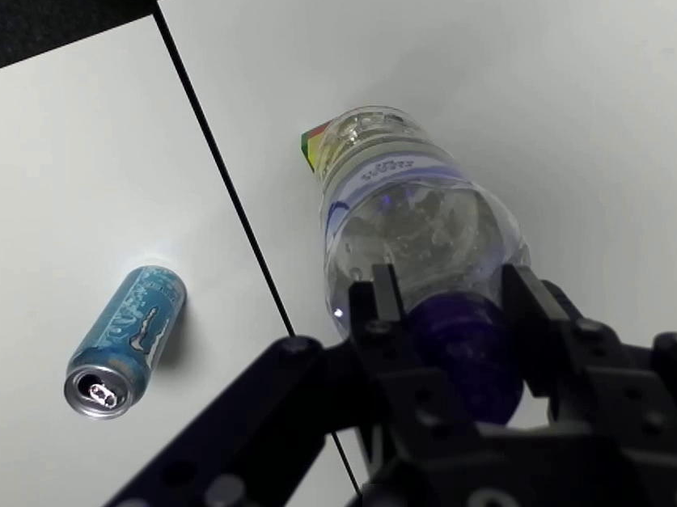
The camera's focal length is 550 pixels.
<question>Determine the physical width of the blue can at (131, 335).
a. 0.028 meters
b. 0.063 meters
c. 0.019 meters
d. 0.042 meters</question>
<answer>b. 0.063 meters</answer>
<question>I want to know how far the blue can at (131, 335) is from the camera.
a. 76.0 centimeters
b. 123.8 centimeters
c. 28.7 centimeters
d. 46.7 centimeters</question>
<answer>d. 46.7 centimeters</answer>
